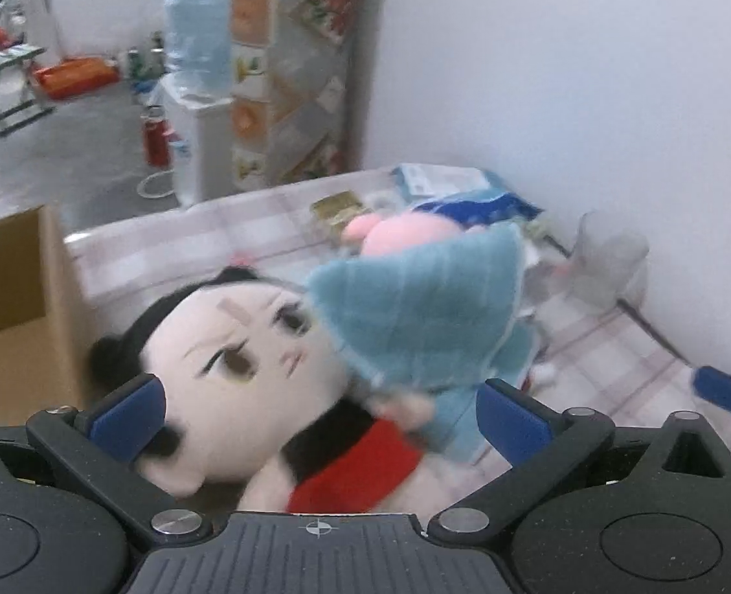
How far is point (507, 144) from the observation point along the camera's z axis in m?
0.58

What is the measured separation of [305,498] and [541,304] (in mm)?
321

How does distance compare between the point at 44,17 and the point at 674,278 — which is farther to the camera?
the point at 44,17

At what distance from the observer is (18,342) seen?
0.35 meters

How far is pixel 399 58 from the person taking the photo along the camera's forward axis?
0.69m

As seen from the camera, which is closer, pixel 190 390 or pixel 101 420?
pixel 101 420

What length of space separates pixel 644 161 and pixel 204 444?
0.46 meters

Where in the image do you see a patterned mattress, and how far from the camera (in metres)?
[307, 34], 0.644 metres

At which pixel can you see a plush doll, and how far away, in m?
(242, 352), 0.250 m

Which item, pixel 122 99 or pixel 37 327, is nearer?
pixel 37 327

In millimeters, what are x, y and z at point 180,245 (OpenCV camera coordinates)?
(-184, -51, 461)

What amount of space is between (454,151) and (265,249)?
1.112 ft

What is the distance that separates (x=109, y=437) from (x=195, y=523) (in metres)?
0.05

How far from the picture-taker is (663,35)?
0.35m

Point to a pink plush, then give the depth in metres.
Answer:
(404,232), 0.352 metres

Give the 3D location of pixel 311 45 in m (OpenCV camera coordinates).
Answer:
(-0.077, -0.377, 0.658)

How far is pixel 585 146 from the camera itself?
0.48m

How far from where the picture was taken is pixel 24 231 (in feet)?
1.05

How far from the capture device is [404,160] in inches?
30.46

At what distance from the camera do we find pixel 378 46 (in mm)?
727

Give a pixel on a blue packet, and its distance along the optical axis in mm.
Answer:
[482,203], 461 mm

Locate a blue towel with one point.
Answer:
(417,319)

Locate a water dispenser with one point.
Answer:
[197, 34]
